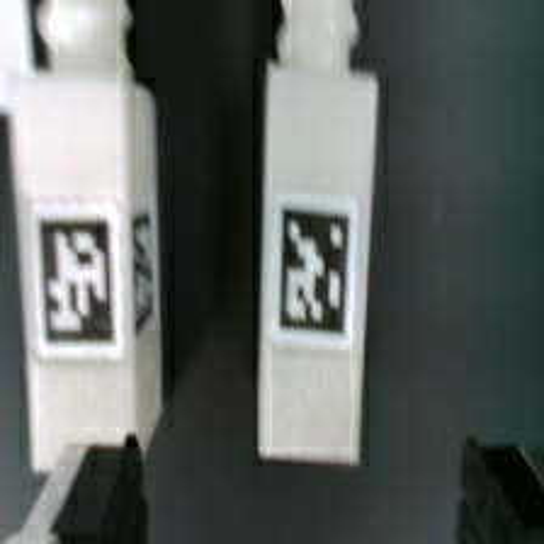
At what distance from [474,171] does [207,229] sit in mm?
100

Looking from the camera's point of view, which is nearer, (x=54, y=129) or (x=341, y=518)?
(x=54, y=129)

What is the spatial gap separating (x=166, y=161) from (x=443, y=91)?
0.331ft

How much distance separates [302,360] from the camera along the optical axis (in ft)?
0.37

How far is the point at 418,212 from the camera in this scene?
14.3 centimetres

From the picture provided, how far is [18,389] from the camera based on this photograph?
14.0cm

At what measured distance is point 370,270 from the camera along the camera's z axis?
0.14 metres

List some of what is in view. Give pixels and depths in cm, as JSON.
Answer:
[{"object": "leg", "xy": [324, 256], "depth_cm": 11.1}]

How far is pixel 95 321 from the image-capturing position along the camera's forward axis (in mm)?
110

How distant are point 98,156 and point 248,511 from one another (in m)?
0.09

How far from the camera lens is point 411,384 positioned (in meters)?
0.15

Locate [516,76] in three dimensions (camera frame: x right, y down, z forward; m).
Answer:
(0.088, -0.040, 0.141)

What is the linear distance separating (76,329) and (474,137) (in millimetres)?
139

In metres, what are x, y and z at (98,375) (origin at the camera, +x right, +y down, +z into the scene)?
(-0.051, 0.018, 0.111)

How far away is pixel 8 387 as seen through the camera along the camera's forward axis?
140 mm

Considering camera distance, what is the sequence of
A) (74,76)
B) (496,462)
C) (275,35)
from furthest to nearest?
(275,35)
(74,76)
(496,462)

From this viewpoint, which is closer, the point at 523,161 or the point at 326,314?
the point at 326,314

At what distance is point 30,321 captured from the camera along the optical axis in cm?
10.9
